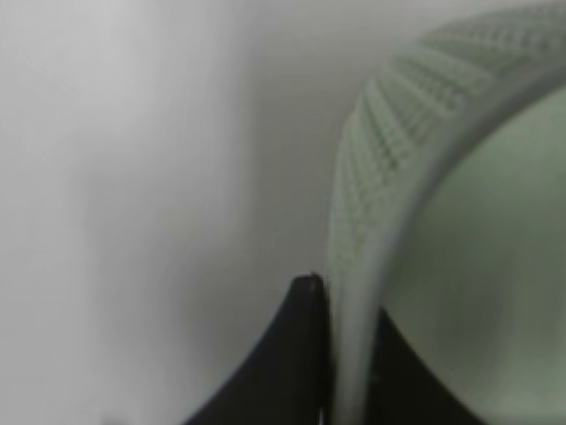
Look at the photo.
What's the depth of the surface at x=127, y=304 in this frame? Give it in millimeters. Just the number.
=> 204
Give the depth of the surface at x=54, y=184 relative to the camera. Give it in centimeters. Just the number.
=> 18.8
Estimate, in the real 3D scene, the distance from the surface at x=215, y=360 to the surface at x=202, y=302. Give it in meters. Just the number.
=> 0.023
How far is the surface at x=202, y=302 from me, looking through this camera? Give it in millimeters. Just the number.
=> 205
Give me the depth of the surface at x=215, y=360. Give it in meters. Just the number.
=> 0.214
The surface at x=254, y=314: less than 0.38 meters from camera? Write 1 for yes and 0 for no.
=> 1
